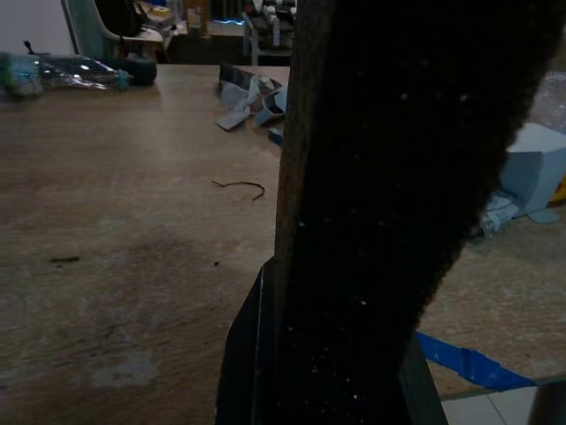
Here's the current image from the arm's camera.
<question>Between the spot at (90,117) and the spot at (76,89), how much farther out is the latter? Roughly is fine. Answer in a sentence.</question>
<answer>The offset in depth of the spot at (76,89) relative to the spot at (90,117) is 8 centimetres.</answer>
<question>Of the spot at (124,112) and the spot at (164,161), which sits deeper in the scene? Answer in a sentence.</question>
<answer>When the spot at (124,112) and the spot at (164,161) are compared by camera distance, the farther is the spot at (124,112).</answer>
<question>Distance from camera: which is greater, the spot at (103,264) or the spot at (133,66)? Answer in a sentence.</question>
<answer>From the camera's viewpoint, the farther of the spot at (103,264) and the spot at (133,66) is the spot at (133,66).</answer>
<question>Is the spot at (233,291) less than 47 centimetres away from where the picture was taken? (Y/N)</question>
<answer>Y</answer>
<question>What distance separates the spot at (90,117) from the spot at (164,161)? Roughly is fine. Answer in a sentence.</question>
<answer>The spot at (90,117) and the spot at (164,161) are 16 centimetres apart.</answer>
